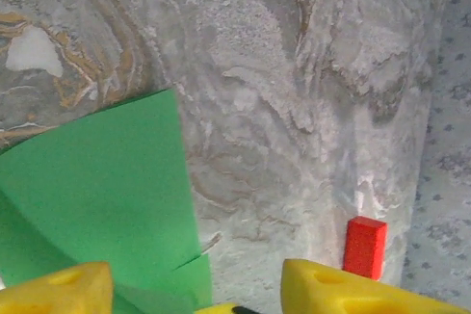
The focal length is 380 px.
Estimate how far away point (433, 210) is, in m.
0.620
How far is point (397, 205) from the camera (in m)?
0.504
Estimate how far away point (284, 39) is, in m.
0.259
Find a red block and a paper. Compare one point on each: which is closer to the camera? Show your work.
Red block: pixel (365, 240), depth ≈ 37.5 cm
Paper: pixel (93, 189), depth ≈ 16.7 cm
Comparison: 16.7 < 37.5
Closer to the camera: paper
